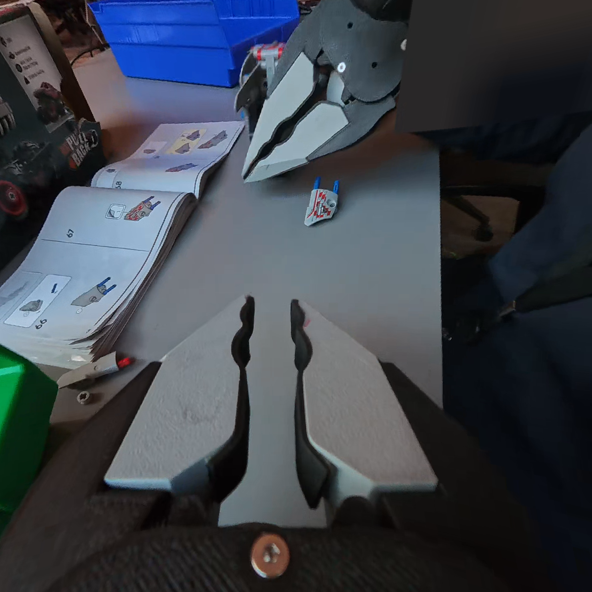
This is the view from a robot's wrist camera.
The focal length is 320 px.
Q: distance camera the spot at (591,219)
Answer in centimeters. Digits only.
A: 22.6
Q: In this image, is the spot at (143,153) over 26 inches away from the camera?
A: nope
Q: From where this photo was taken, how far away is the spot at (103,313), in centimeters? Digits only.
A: 22.5
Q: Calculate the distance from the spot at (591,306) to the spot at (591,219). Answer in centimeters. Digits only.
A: 6.4
